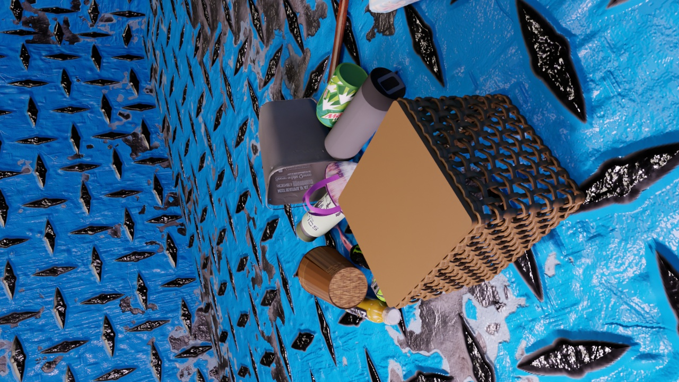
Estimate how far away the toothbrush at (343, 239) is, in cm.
125.9
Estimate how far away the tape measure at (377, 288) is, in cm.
111.8
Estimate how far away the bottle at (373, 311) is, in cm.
115.5
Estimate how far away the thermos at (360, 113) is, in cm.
105.5
